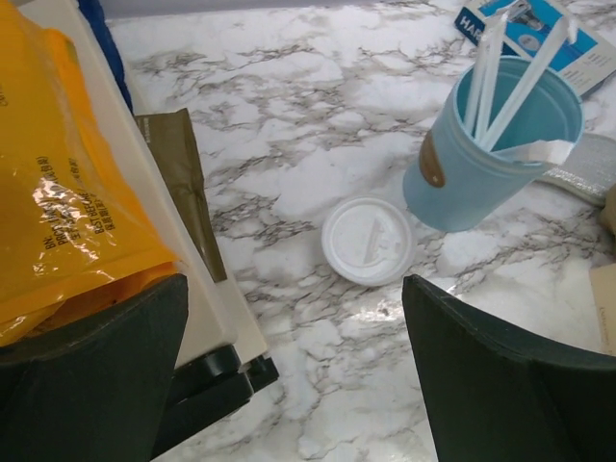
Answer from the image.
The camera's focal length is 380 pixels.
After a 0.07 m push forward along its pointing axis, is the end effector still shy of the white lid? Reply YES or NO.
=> YES
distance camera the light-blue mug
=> 0.34 m
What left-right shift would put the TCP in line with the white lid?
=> right by 0.07 m
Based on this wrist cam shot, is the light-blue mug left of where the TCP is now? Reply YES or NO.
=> NO
